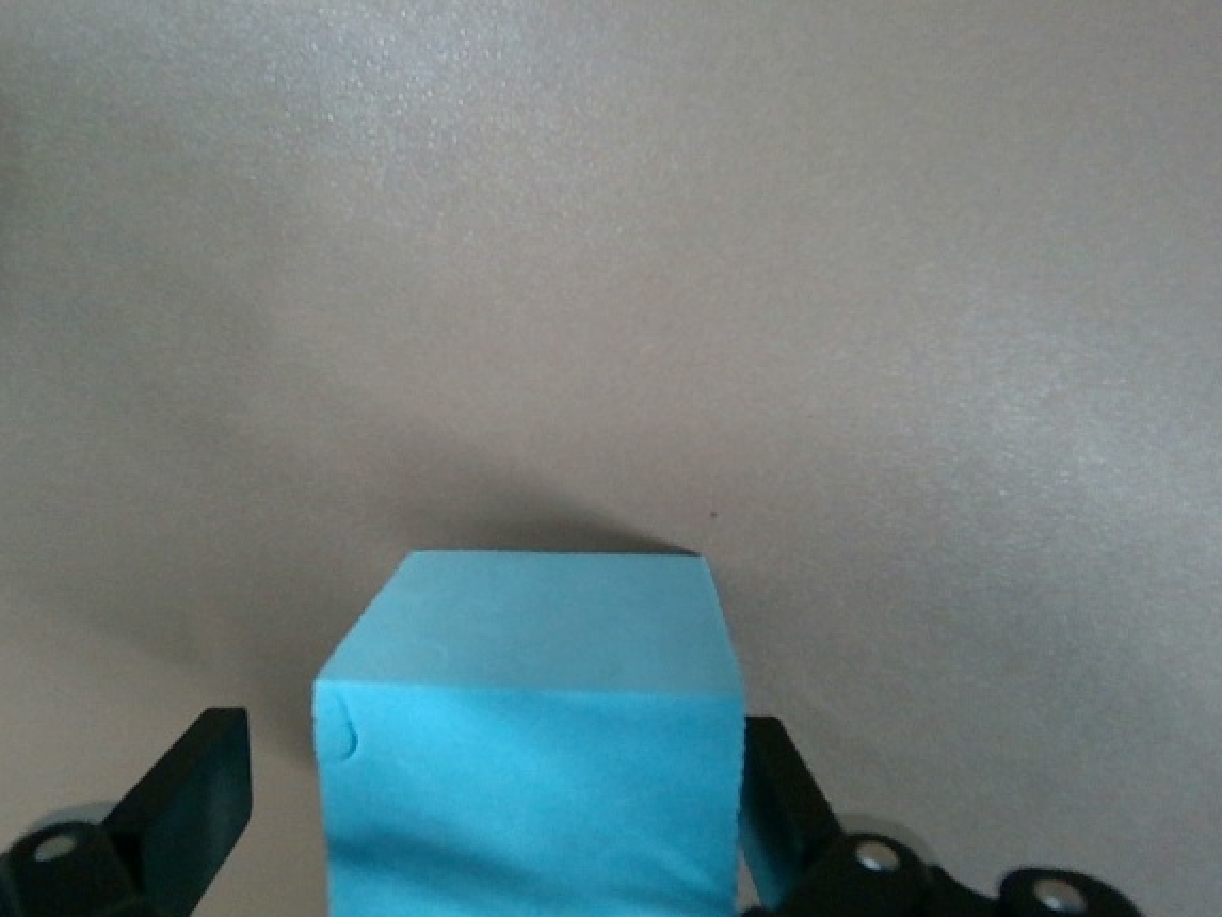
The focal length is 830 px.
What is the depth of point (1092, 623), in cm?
16.6
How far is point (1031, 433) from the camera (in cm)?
16.1
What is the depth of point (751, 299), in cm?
16.1
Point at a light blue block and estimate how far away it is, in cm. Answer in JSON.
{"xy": [527, 713], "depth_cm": 11.6}
